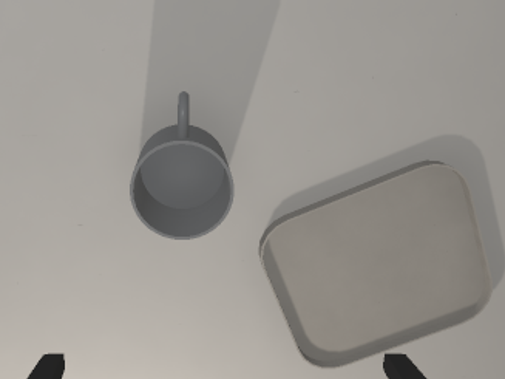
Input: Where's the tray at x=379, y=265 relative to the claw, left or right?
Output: Right, that's it.
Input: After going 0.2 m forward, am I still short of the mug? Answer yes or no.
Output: yes
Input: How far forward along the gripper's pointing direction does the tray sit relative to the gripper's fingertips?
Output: Roughly 0.340 m.
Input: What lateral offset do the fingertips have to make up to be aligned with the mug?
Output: About 0.025 m left.
